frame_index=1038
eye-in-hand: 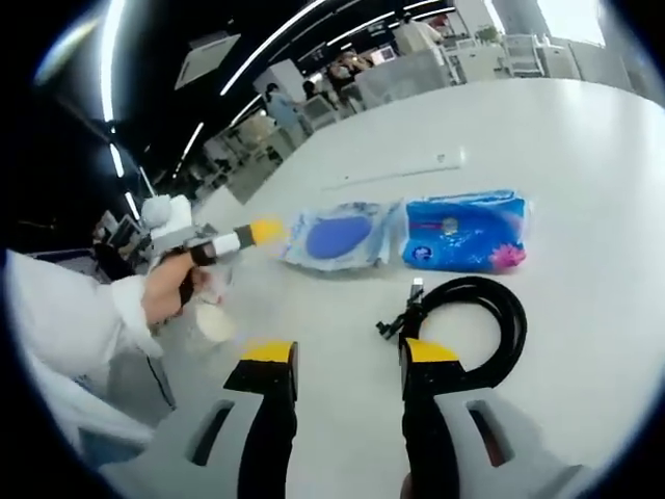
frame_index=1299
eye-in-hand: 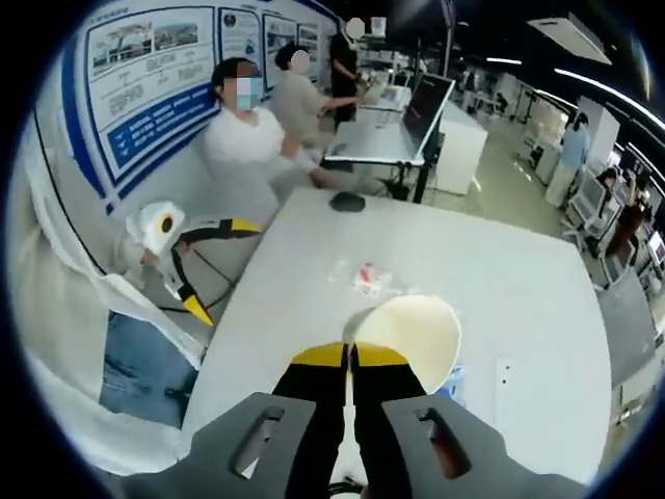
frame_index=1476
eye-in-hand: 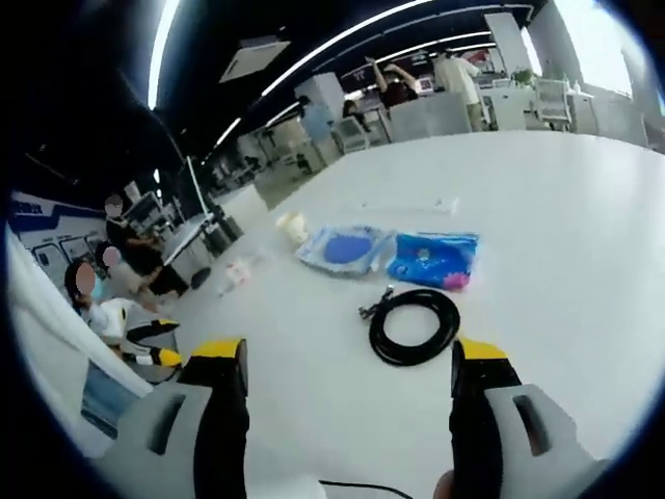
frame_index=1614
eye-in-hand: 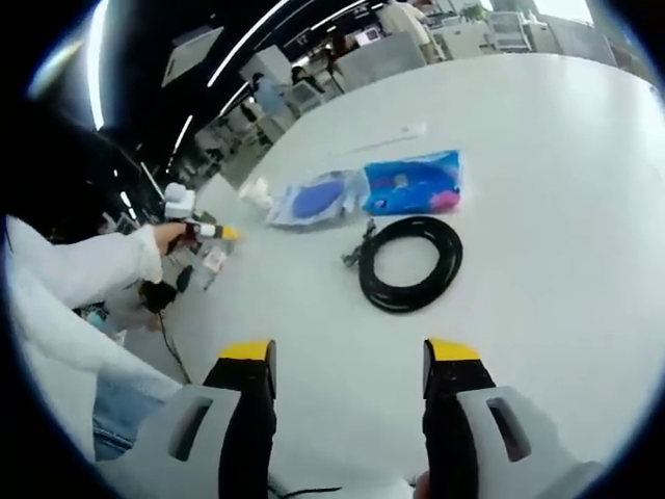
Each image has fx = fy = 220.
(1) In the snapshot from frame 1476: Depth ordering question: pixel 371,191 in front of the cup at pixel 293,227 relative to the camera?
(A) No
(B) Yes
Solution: A
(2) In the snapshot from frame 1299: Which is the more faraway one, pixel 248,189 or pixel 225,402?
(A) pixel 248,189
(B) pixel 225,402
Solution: A
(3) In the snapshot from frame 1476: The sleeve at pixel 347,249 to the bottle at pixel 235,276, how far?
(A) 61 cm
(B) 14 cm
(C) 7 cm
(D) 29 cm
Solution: D
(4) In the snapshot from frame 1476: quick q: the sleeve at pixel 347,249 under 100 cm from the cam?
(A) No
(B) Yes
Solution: B
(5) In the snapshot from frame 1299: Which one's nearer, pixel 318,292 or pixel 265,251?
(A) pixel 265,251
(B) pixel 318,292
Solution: B
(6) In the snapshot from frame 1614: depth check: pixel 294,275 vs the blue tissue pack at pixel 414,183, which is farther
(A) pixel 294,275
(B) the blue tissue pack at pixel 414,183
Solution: A
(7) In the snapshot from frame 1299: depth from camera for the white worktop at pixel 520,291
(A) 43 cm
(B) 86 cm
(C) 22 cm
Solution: A
